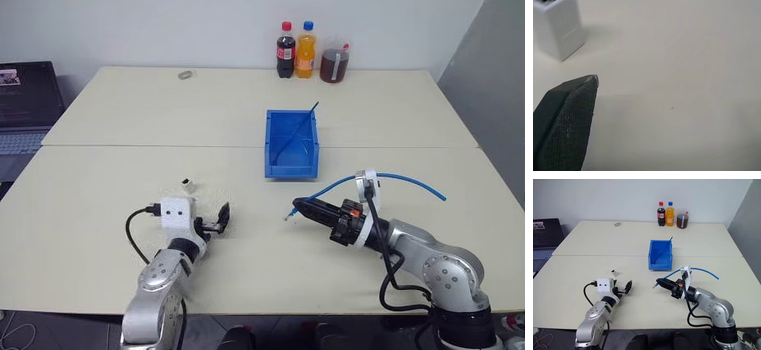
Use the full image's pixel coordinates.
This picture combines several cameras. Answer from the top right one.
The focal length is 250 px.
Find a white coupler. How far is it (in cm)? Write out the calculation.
Pixel: (555, 21)
Edges: (533, 31), (579, 13)
Size in pixels = sqrt((579 - 533)^2 + (31 - 13)^2) = 49 px
Actual size ≈ 2.7 cm
Distance = focal length * actual size / size in pixels = 250 * 2.7 / 49 = 13.8 cm
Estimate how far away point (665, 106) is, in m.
0.128
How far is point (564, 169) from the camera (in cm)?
6.7
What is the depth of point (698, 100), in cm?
13.2
